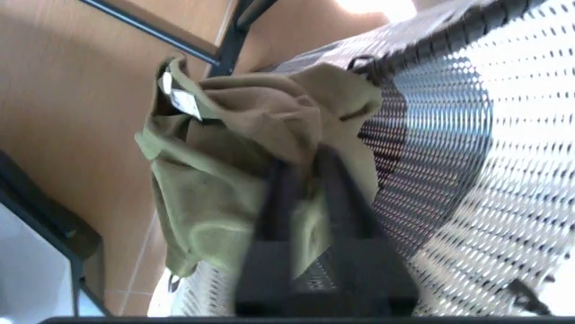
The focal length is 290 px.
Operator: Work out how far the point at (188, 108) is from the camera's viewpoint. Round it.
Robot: 0.14 metres.
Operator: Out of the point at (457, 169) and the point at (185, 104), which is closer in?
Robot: The point at (185, 104).
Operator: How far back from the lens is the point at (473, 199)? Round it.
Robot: 0.35 metres.
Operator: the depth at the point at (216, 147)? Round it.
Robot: 0.14 metres.
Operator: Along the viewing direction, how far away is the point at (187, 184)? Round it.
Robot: 0.14 metres.
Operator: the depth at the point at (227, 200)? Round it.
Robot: 0.14 metres.
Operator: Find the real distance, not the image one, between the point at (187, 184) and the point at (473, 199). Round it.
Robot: 0.34 metres.
